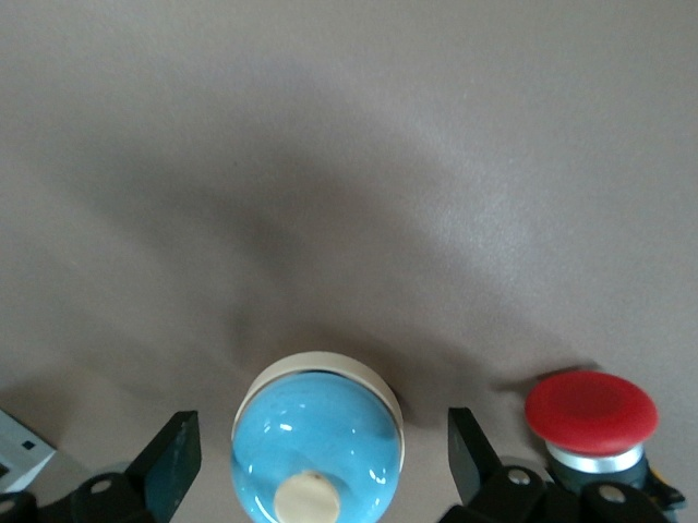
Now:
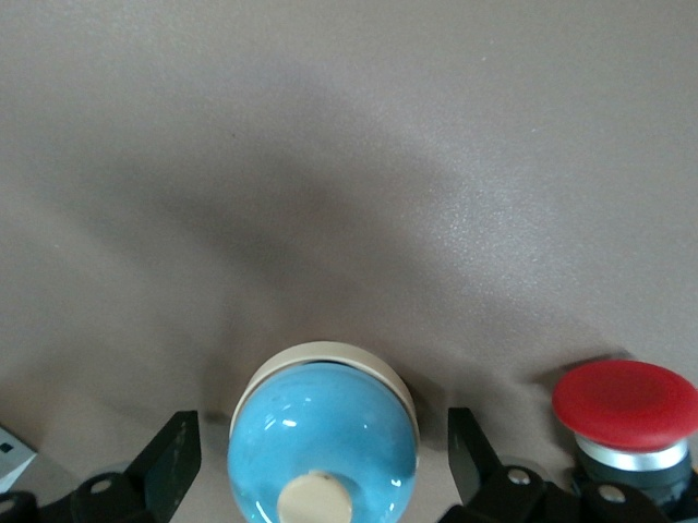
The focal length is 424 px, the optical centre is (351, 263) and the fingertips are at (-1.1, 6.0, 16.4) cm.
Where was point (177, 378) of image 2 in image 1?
[185, 372]
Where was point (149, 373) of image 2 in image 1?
[159, 367]
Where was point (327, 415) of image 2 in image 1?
[319, 420]
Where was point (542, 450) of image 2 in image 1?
[518, 453]
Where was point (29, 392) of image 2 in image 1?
[49, 394]
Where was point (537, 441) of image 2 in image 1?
[513, 444]
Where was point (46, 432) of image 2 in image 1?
[64, 430]
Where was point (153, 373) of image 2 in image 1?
[162, 367]
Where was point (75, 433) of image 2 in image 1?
[91, 430]
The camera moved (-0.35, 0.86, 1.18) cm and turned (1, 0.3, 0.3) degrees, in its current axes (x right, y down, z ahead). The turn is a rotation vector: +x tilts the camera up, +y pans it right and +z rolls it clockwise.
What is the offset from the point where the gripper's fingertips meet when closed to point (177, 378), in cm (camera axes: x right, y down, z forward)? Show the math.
Same point in image 1: (185, 372)
Lens distortion: small
With the camera's turn undone = (185, 372) rotated by (-1, -0.3, -0.3) degrees = (182, 381)
Disparity in x = 182 - 177 = 5 px, too small to triangulate
Depth ~ 14.6 cm
Right of the camera = (x - centre x) * depth / focal length = (177 - 351) * 14.6 / 424 = -6.0 cm
Down from the camera = (y - centre y) * depth / focal length = (378 - 263) * 14.6 / 424 = 4.0 cm
Offset = (right, down, depth) - fingertips = (-6.0, 4.0, 14.6) - (-1.1, 6.0, 16.4) = (-4.9, -2.0, -1.8) cm
If I closed now, would that point be between the fingertips? no
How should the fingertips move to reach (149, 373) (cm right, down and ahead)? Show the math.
Same point in image 1: (159, 367)
Lens distortion: small
With the camera's turn undone = (159, 367) rotated by (-1, -0.3, -0.3) degrees = (156, 376)
Disparity in x = 156 - 149 = 7 px, too small to triangulate
Depth ~ 14.6 cm
Right of the camera = (x - centre x) * depth / focal length = (149 - 351) * 14.6 / 424 = -7.0 cm
Down from the camera = (y - centre y) * depth / focal length = (373 - 263) * 14.6 / 424 = 3.8 cm
Offset = (right, down, depth) - fingertips = (-7.0, 3.8, 14.6) - (-1.1, 6.0, 16.4) = (-5.9, -2.2, -1.8) cm
If I closed now, would that point be between the fingertips? no
